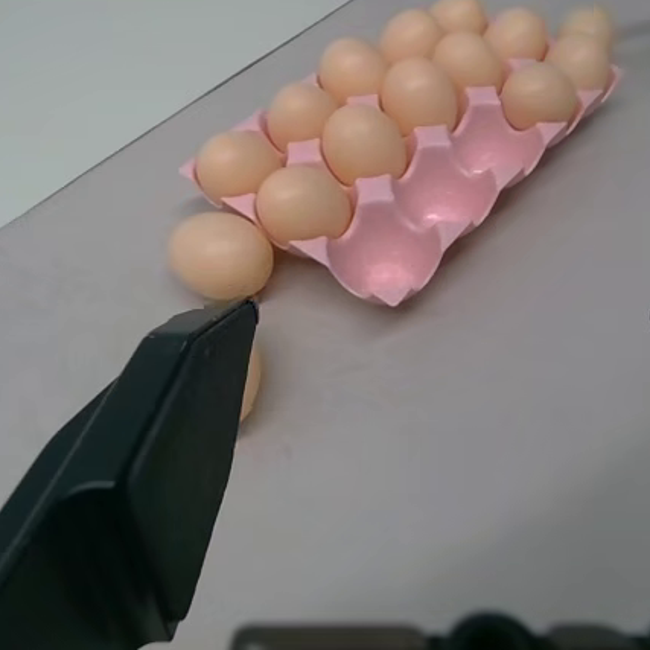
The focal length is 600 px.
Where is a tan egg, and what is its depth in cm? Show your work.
Location: (221, 254)
Endpoints: (169, 256), (273, 256)
Span in the image = 273 - 169 = 104 px
Actual span ≈ 4.4 cm
Depth = focal length · actual span / span in the image = 600 · 4.4 / 104 = 25.4 cm
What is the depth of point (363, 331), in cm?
26.5
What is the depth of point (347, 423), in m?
0.235
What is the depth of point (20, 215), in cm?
31.0
